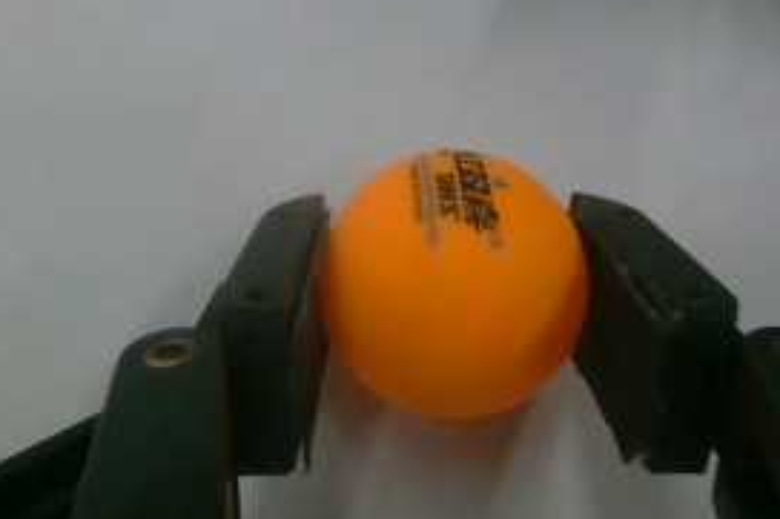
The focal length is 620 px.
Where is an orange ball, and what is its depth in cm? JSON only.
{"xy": [457, 273], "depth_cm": 6.7}
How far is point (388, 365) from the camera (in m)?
0.074
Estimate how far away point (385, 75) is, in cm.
15.0
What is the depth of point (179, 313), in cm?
11.1
